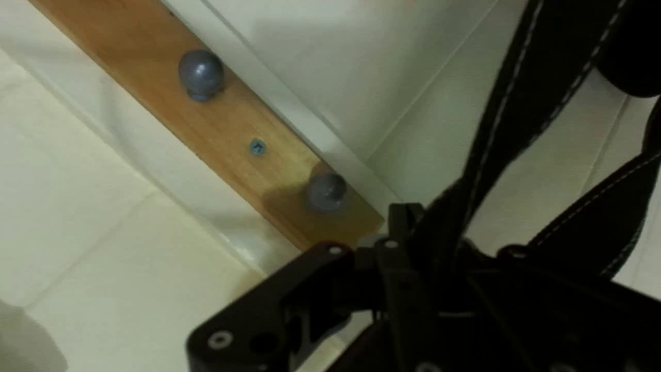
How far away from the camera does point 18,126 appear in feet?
0.63

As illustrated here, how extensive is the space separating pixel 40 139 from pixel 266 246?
128 millimetres

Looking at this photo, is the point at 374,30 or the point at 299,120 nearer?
the point at 299,120

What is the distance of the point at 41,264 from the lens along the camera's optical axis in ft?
0.60

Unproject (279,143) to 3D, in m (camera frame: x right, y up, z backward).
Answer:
(-0.028, 0.023, -0.199)

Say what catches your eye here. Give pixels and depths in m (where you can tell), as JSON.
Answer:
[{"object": "small screw", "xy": [257, 147], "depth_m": 0.195}, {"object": "wooden rail", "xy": [222, 124], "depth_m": 0.192}, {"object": "flat black strap", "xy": [537, 88]}]

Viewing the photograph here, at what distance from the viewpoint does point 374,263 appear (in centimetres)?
12.0

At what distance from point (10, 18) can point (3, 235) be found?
0.340ft

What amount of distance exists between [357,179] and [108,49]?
0.15 metres

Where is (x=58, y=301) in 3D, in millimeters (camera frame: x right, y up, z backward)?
(-133, -55, -183)

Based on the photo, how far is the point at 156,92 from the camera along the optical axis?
0.19m

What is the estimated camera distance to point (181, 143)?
0.20m

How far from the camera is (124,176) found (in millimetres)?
204

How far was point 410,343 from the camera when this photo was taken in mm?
75

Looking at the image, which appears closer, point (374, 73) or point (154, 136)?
point (154, 136)

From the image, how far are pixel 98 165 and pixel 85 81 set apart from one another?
1.69 inches

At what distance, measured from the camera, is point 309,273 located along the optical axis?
0.358ft

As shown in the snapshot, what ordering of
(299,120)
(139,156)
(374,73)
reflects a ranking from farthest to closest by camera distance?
(374,73) → (299,120) → (139,156)
